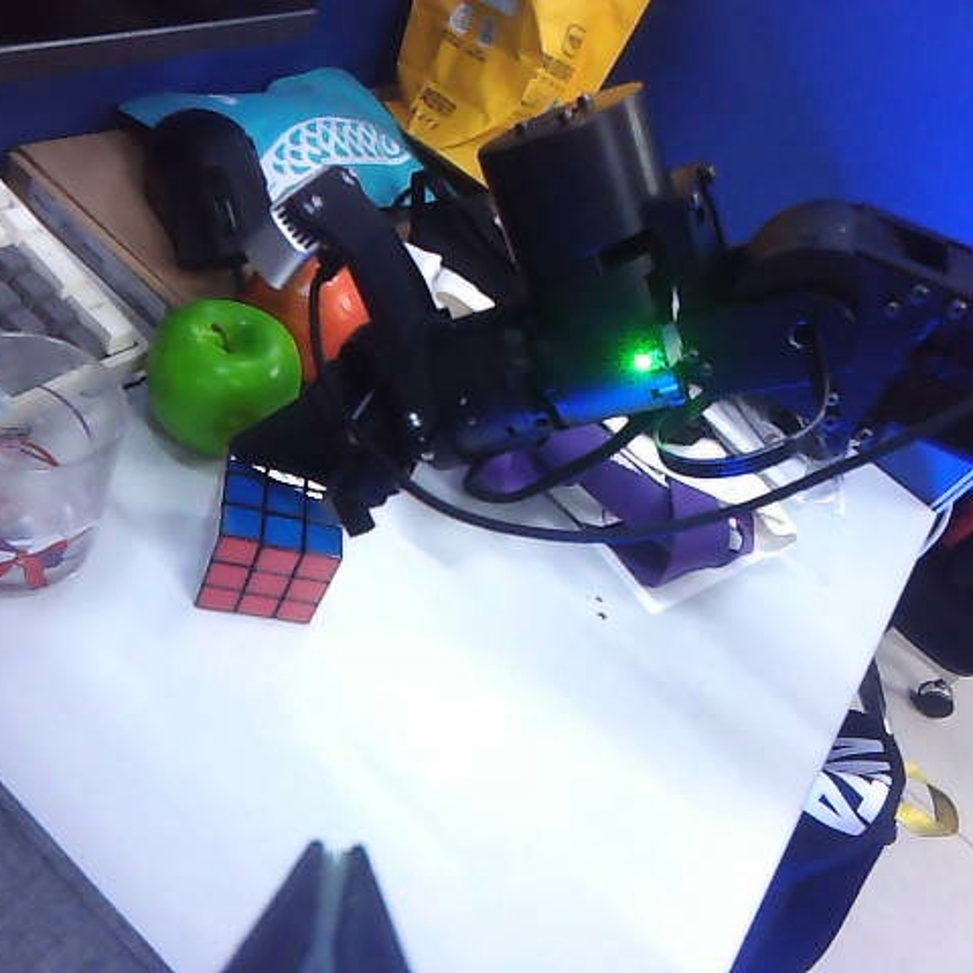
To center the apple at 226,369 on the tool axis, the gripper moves 9.3 centimetres left and 9.1 centimetres down.
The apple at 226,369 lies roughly 38.6 centimetres from the fingertips.
